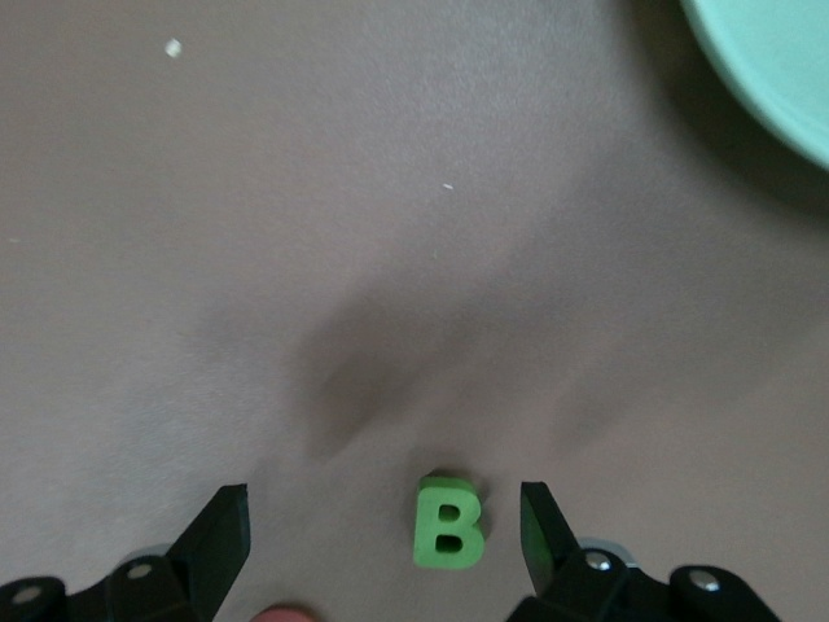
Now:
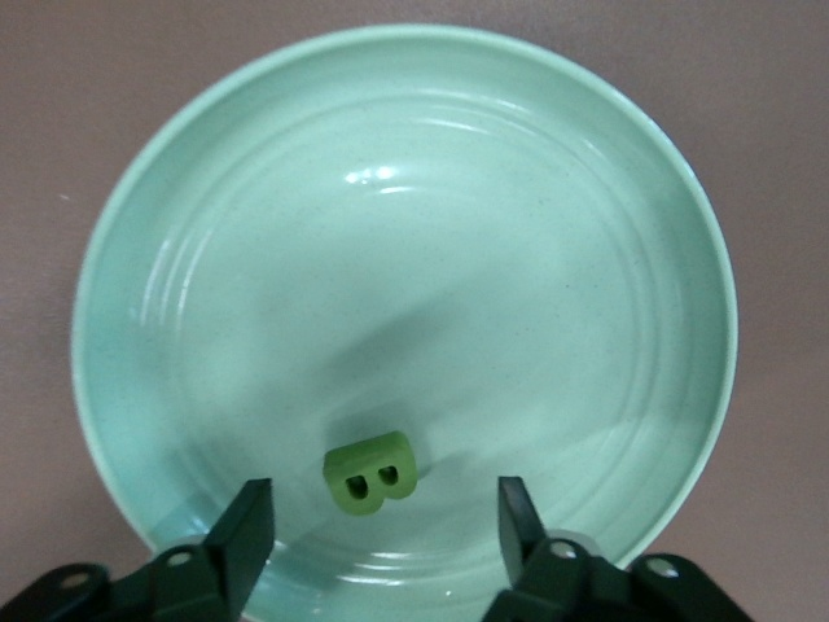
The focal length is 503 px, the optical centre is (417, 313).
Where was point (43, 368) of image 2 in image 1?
[555, 33]
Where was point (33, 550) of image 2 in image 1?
[571, 257]
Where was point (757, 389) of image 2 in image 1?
out of view
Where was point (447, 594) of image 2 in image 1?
out of view
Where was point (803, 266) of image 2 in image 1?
out of view
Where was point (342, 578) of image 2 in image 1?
out of view
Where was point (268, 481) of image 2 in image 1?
on the gripper
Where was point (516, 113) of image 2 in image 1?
out of view
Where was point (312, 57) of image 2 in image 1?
out of view
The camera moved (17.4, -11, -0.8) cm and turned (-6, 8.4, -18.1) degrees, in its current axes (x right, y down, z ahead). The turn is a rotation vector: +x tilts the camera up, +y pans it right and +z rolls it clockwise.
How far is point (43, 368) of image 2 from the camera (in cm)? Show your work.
Match in image 1: (555, 33)
Lens distortion: small
Corrected for the turn = (555, 33) rotated by (6, -8.4, 18.1) degrees = (574, 22)
Parallax in x = 574 − 43 = 531 px
Pixels from centre = 574 − 417 = 157 px
Depth = (focal length × move right − pixels from centre × move ahead) / parallax = (503 × 17.4 − 157 × (-0.8)) / 531 = (8752.2 − (-125.6)) / 531 = 8877.8 / 531 = 16.7 cm
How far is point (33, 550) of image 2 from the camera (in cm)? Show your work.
Match in image 1: (571, 257)
Lens distortion: small
Corrected for the turn = (571, 257) rotated by (6, -8.4, 18.1) degrees = (513, 245)
Parallax in x = 513 − 33 = 480 px
Pixels from centre = 513 − 417 = 96 px
Depth = (focal length × move right − pixels from centre × move ahead) / parallax = (503 × 17.4 − 96 × (-0.8)) / 480 = (8752.2 − (-76.8)) / 480 = 8829 / 480 = 18.4 cm
